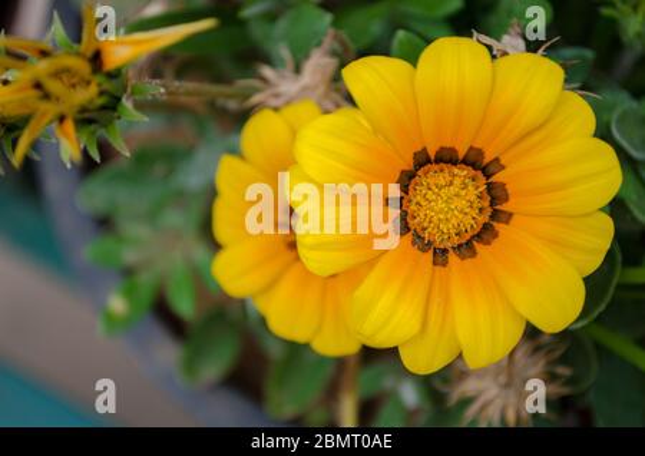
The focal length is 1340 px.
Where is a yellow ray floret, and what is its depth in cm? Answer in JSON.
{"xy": [69, 136], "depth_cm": 27.9}
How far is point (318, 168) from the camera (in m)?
0.302
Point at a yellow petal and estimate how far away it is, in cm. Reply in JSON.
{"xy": [453, 91], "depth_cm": 30.1}
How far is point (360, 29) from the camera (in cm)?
38.2
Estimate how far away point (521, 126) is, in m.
0.304
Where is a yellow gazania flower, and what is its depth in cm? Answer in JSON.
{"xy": [465, 201], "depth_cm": 32.2}
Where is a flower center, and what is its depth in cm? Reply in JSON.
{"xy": [452, 202], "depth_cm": 32.1}
